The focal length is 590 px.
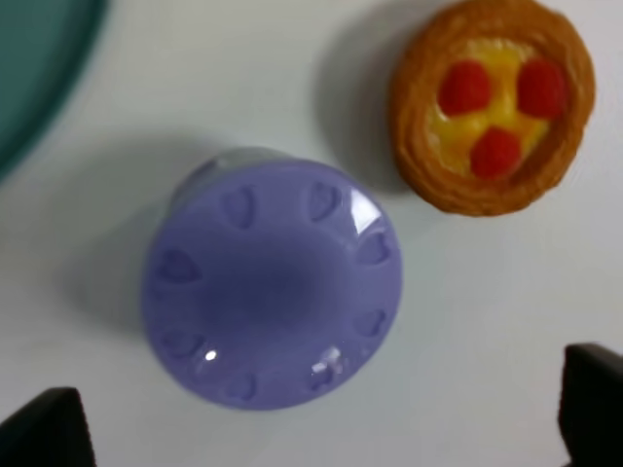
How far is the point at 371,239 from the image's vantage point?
16.9cm

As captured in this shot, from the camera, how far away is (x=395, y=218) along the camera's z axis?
22.7 centimetres

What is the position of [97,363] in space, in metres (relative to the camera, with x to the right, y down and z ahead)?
(-0.080, 0.046, 0.218)

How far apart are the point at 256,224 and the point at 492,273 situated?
12.3cm

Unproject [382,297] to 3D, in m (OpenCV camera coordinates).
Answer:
(0.020, 0.018, 0.175)

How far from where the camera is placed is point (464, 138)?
18.9 centimetres

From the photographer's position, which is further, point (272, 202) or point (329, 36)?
point (329, 36)

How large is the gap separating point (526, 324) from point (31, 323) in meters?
0.195

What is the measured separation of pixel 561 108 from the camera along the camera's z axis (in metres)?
0.191

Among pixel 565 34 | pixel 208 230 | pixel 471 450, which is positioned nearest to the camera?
pixel 208 230

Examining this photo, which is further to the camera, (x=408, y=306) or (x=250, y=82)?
(x=408, y=306)

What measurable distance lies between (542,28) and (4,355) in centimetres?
21.0

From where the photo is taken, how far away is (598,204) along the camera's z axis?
0.799 ft

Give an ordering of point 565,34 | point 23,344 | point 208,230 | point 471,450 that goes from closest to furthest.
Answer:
point 208,230 → point 565,34 → point 23,344 → point 471,450

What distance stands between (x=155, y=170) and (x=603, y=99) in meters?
0.171

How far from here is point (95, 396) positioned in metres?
0.222

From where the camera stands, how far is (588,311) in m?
0.259

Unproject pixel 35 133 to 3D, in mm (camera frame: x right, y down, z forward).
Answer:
(-88, -32, 186)

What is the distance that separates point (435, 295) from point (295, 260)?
3.73 inches

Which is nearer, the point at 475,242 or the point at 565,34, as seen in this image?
the point at 565,34

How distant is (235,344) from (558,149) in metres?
0.121

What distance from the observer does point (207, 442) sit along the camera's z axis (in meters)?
0.237

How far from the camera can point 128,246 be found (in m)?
0.208
